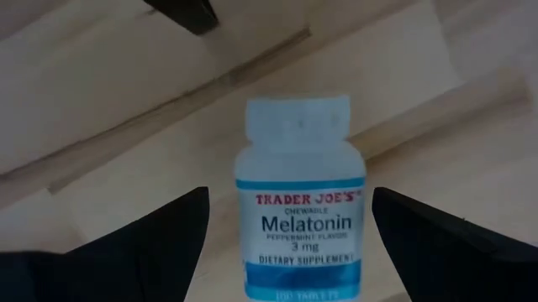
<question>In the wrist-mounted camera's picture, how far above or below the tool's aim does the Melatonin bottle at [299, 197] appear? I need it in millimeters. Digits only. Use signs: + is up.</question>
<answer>+10</answer>
